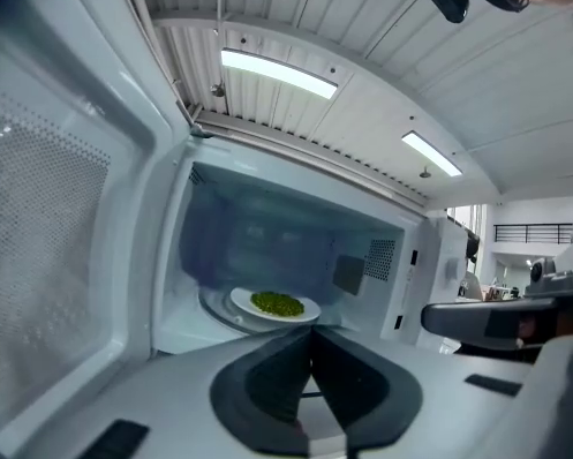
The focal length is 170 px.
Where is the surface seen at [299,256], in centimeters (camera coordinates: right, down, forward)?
(3.2, 7.0, 44.5)

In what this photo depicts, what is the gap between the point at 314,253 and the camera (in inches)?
17.66

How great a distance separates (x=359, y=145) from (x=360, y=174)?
0.633m

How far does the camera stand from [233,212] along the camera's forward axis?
413 millimetres

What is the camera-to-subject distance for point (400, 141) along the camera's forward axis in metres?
2.012

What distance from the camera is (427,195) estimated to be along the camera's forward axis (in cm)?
312.7

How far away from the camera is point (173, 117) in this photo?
0.114m

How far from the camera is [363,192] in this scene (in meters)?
0.198

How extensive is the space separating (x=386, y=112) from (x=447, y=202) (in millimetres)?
2275

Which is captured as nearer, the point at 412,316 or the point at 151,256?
the point at 151,256

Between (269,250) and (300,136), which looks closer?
(269,250)

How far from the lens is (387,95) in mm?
1309

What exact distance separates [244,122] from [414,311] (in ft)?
10.825

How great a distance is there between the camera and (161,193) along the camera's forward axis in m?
0.138

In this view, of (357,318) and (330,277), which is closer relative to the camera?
(357,318)

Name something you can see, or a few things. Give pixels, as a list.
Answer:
- plate (241,298)

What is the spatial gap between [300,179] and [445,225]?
217 mm

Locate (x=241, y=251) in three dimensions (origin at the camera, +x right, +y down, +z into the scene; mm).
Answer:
(-111, 55, 426)
